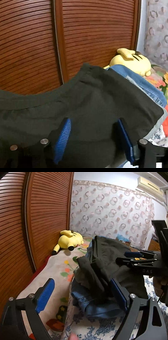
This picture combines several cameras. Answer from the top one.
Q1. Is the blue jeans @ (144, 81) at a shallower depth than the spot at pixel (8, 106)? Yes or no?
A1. No

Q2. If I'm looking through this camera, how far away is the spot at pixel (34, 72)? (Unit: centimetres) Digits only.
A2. 62

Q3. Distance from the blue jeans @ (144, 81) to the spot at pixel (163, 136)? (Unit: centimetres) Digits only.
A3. 45

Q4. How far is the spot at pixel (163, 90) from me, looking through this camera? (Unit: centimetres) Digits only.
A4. 70

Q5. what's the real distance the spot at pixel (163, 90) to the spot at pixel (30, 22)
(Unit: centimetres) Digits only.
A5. 101

